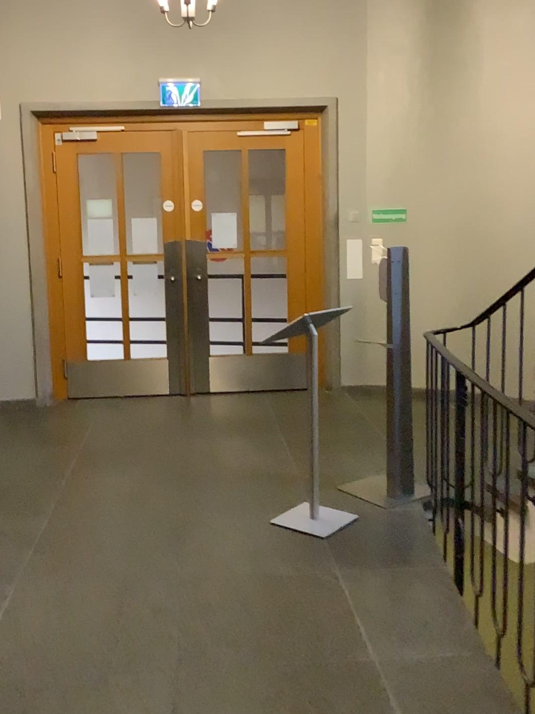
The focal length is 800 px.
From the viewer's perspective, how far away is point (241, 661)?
112 inches

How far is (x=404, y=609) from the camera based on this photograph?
318 cm

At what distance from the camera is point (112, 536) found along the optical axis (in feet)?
12.8

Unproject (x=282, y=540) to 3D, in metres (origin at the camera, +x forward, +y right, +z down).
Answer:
(3.86, 0.07, 0.86)

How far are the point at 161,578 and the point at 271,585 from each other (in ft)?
1.55

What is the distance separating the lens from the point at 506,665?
274 cm

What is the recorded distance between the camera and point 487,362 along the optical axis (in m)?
4.05

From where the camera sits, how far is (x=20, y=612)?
10.4 feet

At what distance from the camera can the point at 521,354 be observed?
3.73 m

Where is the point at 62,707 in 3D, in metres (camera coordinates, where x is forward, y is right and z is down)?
(2.57, -0.64, 1.10)

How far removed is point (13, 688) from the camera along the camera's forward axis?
267 centimetres

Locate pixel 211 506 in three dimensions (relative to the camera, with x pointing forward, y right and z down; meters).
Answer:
(4.29, -0.30, 0.78)

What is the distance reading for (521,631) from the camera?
2.78m

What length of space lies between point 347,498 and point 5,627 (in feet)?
6.41
